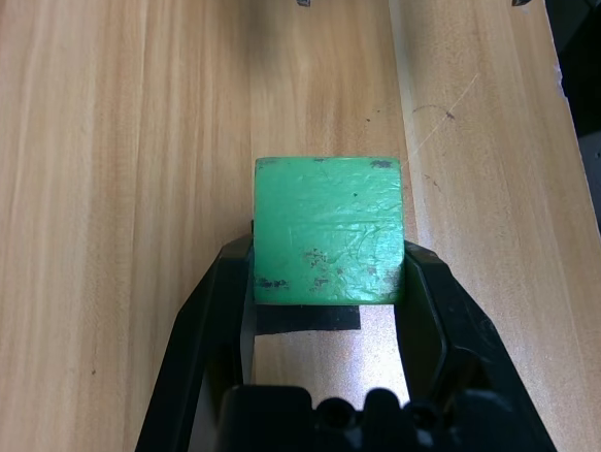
Which is farther from the spot the photo was taken from, the point at (300, 275) or the point at (470, 68)?

The point at (470, 68)

Depth-wise, which is further back, the point at (22, 331) or the point at (569, 146)?

The point at (569, 146)

How far does the point at (201, 49) lie from the point of view of this shot, in cm? No need to be exact. Spell it out.

Twenty-three centimetres

How far is the point at (134, 422) from where the picture was taken, in cm? No need to be exact. Spell it out.

Seventeen centimetres

Please determine how far apart the point at (22, 331) and the point at (470, 68) are. Give it in cm. No need to be exact. Spell it out.

Twenty-six centimetres

Give me the depth of the point at (98, 450). Give it in cm. No need to be exact. Spell it out.

Seventeen centimetres

